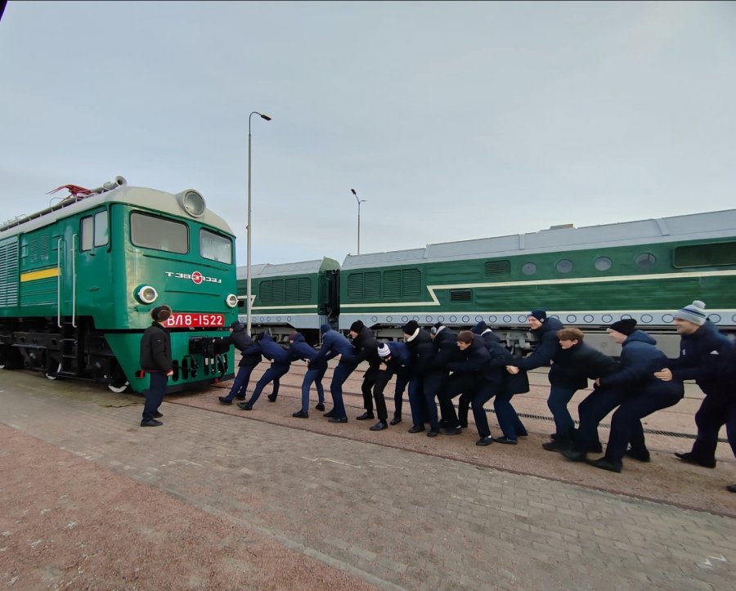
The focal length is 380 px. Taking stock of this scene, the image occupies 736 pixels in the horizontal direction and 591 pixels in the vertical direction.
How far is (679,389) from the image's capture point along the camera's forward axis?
3.87 metres

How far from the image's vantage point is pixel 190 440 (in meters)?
4.71

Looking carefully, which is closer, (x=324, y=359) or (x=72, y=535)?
(x=72, y=535)

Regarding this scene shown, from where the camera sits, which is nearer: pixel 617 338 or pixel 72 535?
pixel 72 535

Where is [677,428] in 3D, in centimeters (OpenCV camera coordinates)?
(455, 196, 556)

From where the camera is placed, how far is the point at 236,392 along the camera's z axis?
22.2ft

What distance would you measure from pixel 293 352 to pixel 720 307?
10044mm

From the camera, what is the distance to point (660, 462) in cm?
423

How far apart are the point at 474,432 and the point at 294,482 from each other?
2.82 m

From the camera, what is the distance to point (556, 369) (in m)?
4.45

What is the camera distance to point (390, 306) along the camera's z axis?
44.5 ft

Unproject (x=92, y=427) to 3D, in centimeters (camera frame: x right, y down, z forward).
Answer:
(-377, 180, 518)

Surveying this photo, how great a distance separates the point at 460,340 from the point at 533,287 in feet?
24.2

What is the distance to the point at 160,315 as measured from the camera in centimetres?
553

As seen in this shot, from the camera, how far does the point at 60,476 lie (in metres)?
3.60

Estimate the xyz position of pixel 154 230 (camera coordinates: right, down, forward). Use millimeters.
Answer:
(-3742, -1149, 6648)

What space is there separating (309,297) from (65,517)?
43.3 feet

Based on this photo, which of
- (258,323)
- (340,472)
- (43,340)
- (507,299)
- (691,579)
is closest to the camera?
(691,579)

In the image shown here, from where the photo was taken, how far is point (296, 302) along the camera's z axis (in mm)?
16391

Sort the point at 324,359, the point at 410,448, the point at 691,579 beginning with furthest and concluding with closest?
the point at 324,359 > the point at 410,448 > the point at 691,579

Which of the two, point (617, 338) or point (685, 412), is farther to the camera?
point (685, 412)

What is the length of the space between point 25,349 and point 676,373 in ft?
40.0

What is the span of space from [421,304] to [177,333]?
8.11 m
